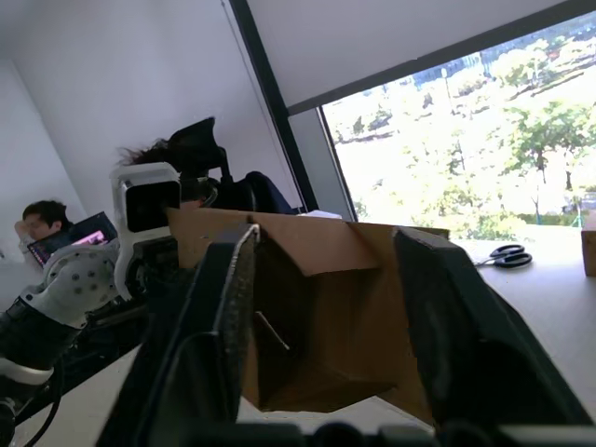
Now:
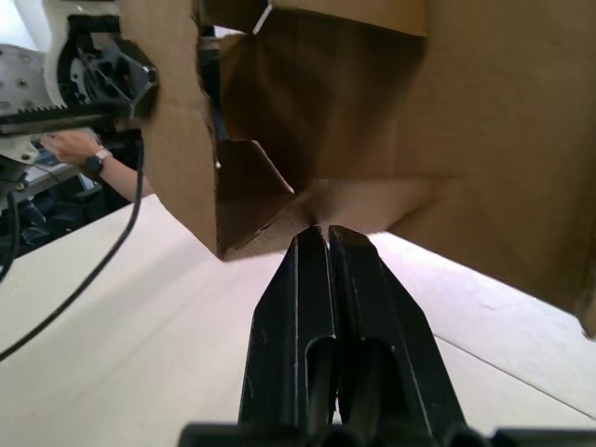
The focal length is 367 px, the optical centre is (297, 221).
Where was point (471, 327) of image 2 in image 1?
hidden
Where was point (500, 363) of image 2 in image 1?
out of view
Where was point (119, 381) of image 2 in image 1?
out of view
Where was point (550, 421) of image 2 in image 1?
out of view
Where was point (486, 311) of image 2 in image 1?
hidden
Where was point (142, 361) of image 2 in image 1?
out of view
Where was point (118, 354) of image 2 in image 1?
out of view
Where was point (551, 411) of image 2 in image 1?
out of view
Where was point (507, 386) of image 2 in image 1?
out of view
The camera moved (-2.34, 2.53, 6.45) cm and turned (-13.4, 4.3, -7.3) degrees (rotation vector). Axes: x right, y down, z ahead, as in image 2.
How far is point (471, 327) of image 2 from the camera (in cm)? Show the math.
Match in image 1: hidden, so can't triangulate
Estimated depth ≈ 31.8 cm
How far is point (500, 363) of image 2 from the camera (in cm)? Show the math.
Match in image 1: out of view, so can't triangulate
Estimated depth ≈ 28.2 cm
